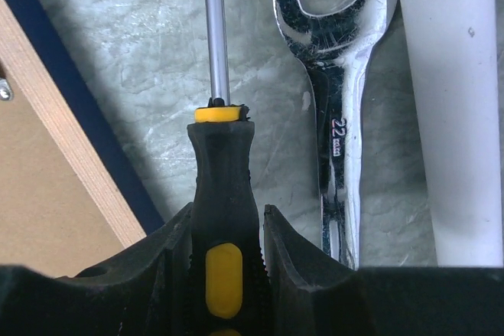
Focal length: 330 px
| TCP lateral offset to the chrome wrench | Right: 38 mm. |
| the chrome wrench approach-axis distance ahead of gripper | 33 mm. |
| fingertip-to-screwdriver at pixel x=228, y=300 distance | 52 mm. |
